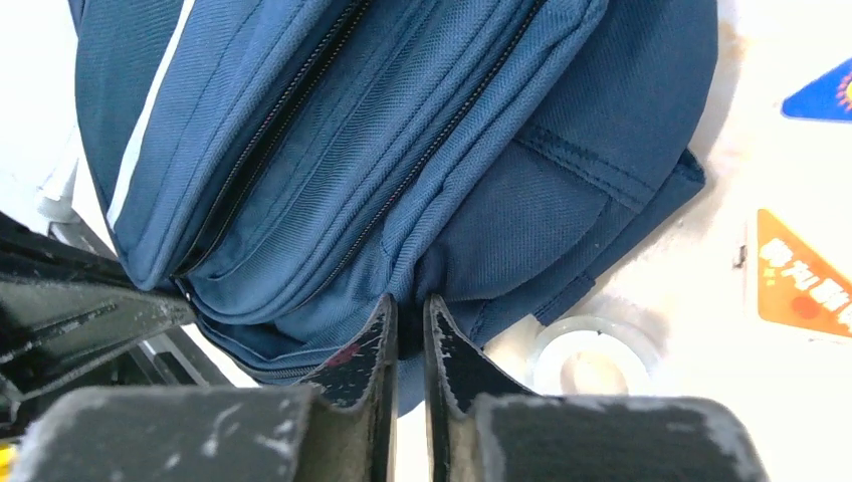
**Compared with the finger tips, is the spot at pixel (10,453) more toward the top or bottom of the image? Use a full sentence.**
The spot at pixel (10,453) is nearer the bottom of the image than the finger tips.

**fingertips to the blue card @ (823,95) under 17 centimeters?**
yes

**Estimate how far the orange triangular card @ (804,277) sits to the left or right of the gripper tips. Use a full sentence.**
Compared with the fingertips, the orange triangular card @ (804,277) sits off to the side by 10.7 centimeters right.

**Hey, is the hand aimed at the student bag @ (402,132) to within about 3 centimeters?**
no

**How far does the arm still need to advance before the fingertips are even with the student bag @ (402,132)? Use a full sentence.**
For the fingertips to be even with the student bag @ (402,132), the arm must advance 1.9 centimeters.

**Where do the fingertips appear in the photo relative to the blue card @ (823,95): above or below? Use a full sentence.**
In the photo, the fingertips are below the blue card @ (823,95).

